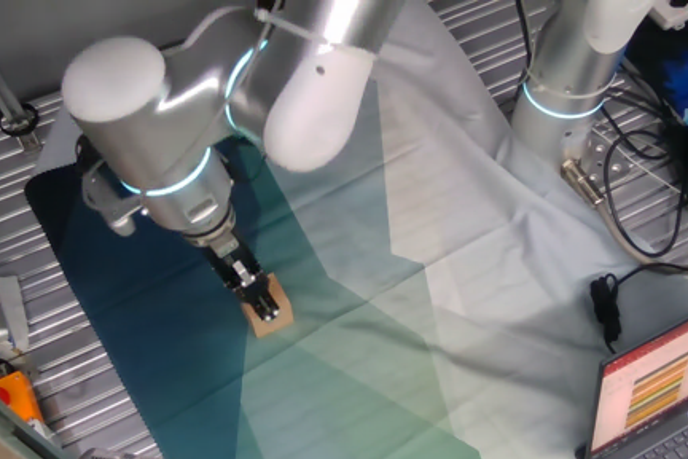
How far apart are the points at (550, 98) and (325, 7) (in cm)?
53.8
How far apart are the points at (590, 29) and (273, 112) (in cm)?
49.7
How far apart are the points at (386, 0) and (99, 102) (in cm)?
25.6
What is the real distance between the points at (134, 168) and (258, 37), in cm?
17.0
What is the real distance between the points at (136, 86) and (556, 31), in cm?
59.2
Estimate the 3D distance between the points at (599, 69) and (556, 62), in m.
0.06
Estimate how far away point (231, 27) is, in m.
0.67
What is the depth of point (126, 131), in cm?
65.3
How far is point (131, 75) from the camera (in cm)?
61.6
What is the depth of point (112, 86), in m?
0.61
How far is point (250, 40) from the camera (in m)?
0.66
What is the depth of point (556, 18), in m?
0.97
